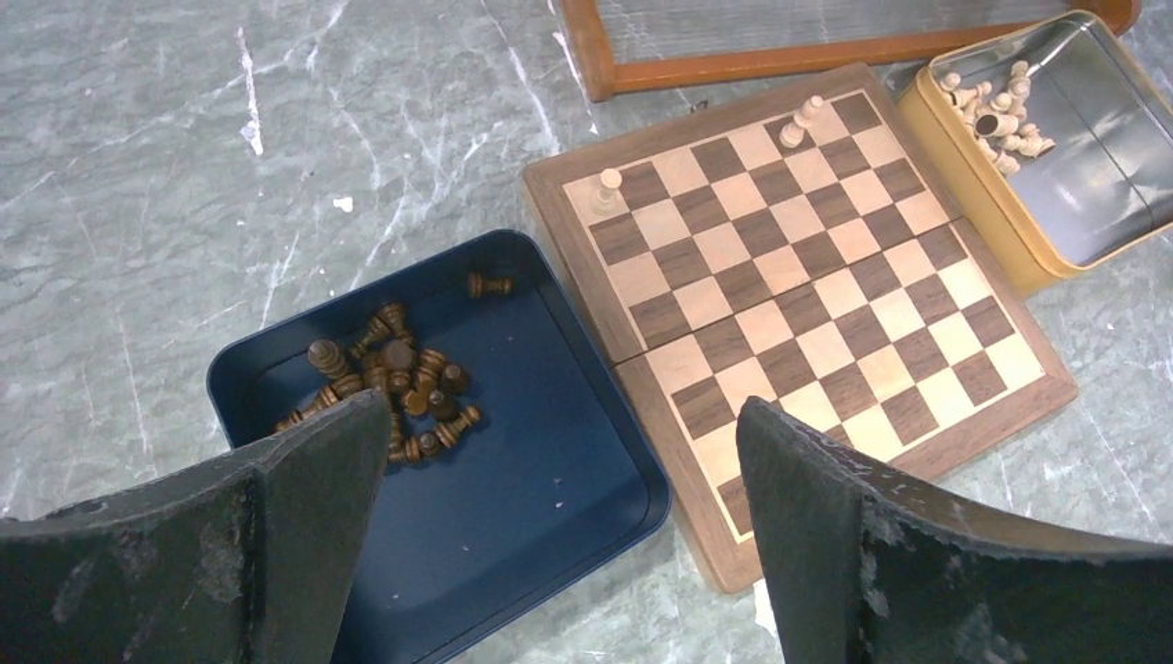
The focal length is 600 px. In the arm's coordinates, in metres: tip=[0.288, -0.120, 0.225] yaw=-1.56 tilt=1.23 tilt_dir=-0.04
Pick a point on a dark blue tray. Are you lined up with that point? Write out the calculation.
Dark blue tray: at (555, 512)
Spot straight below the gripper: (518, 486)
Gap right in the picture ≈ 0.023 m
Gap up in the picture ≈ -0.014 m
Picture right, in the arm's axes = (cos(yaw), sin(yaw)) = (cos(-1.56), sin(-1.56)) = (0.011, -1.000)
Picture up, in the arm's axes = (-sin(yaw), cos(yaw)) = (1.000, 0.011)
Move = gap right × picture right + gap up × picture up = 0.023 × (0.011, -1.000) + (-0.014) × (1.000, 0.011) = (-0.014, -0.023) m
New position = tip + move = (0.288, -0.120) + (-0.014, -0.023) = (0.274, -0.143) m
Length of the move = √((-0.014)² + (-0.023)²) = 0.027 m
Lined up (within 0.02 m)? 0.027 ≥ 0.02, so no
